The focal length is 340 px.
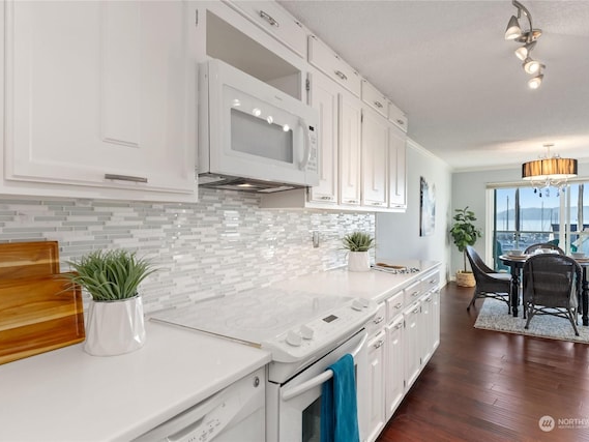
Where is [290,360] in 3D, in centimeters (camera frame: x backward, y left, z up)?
(-101, 1, -41)

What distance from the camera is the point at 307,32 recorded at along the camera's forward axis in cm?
186

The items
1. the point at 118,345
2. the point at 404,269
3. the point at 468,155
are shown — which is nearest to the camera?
the point at 118,345

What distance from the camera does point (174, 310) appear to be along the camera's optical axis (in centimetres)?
143

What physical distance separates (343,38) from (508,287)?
4.14 metres

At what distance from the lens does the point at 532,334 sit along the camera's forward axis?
12.8 ft

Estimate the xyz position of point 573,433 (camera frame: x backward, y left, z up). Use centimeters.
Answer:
(-214, -170, -129)

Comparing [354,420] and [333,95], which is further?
[333,95]

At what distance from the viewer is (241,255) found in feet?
5.98

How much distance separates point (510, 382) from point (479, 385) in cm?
29

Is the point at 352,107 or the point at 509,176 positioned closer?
the point at 352,107

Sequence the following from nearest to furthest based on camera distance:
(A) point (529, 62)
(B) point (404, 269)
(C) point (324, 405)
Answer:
(C) point (324, 405) → (A) point (529, 62) → (B) point (404, 269)

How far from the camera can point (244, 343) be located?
3.54ft

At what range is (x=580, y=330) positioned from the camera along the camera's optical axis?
4.01 m

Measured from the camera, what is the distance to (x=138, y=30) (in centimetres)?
102

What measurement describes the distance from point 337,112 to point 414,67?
73 cm

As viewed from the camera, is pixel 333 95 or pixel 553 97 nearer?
pixel 333 95

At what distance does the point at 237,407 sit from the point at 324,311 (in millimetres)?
609

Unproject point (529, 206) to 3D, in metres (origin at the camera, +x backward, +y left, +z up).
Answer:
(-6.71, -4.49, 0.28)

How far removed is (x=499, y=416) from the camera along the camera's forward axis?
2.29 meters

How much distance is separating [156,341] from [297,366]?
0.46 m

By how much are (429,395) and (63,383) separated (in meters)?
2.46

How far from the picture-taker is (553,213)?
6.44 metres
